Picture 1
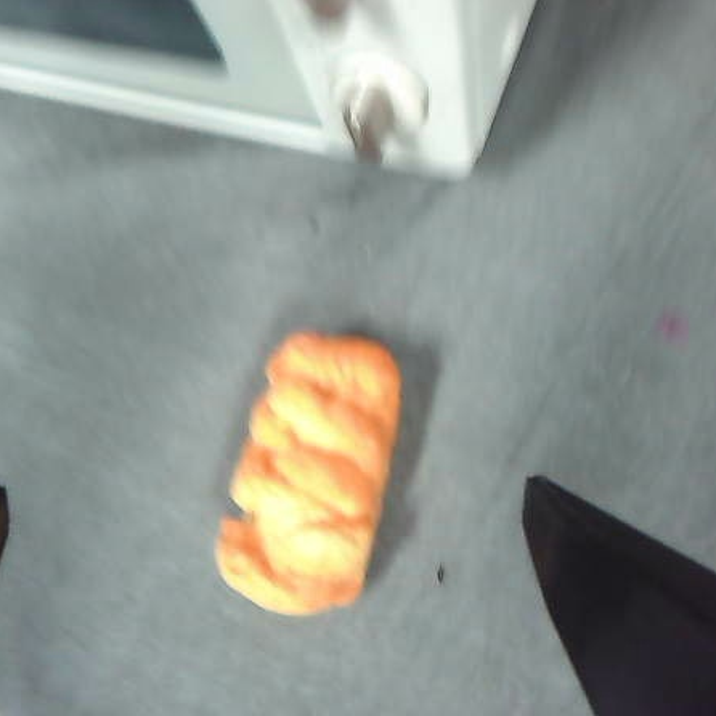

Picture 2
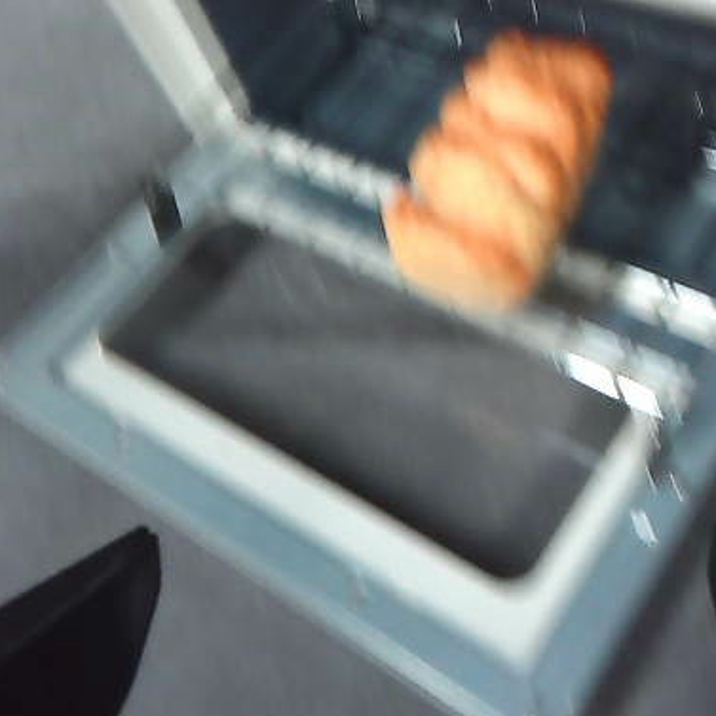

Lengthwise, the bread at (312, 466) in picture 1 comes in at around 0.11 m.
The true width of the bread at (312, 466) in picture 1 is 0.06 m.
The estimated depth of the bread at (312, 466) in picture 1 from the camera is 0.27 m.
